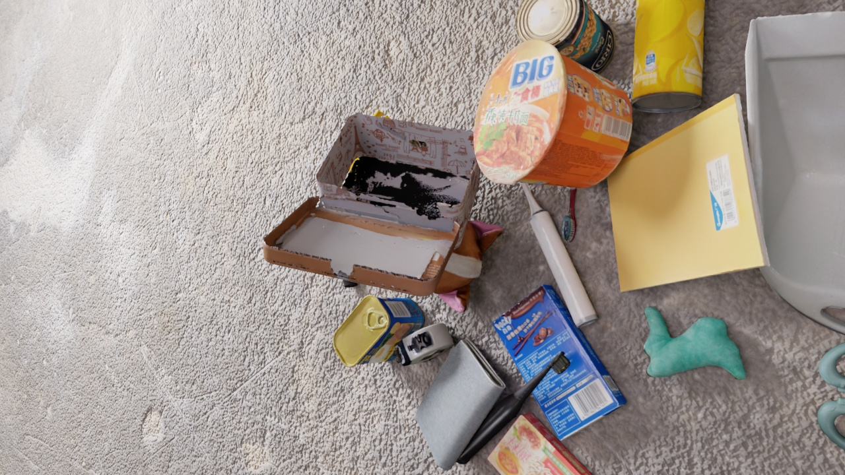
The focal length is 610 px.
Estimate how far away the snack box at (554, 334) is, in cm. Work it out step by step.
Edge pixels: (519, 302), (596, 421)
Real span ≈ 16.3 cm
Apparent span = √((596 − 519)² + (421 − 302)²) = 142 px
Distance = focal length × real span ÷ apparent span = 610 × 16.3 ÷ 142 = 70.0 cm
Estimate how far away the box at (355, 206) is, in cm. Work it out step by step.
Edge pixels: (265, 237), (439, 284)
Real span ≈ 20.1 cm
Apparent span = √((439 − 265)² + (284 − 237)²) = 180 px
Distance = focal length × real span ÷ apparent span = 610 × 20.1 ÷ 180 = 68.1 cm
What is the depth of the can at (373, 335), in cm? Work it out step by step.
Edge pixels: (408, 298), (344, 364)
Real span ≈ 12.5 cm
Apparent span = √((408 − 344)² + (364 − 298)²) = 92 px
Distance = focal length × real span ÷ apparent span = 610 × 12.5 ÷ 92 = 82.9 cm
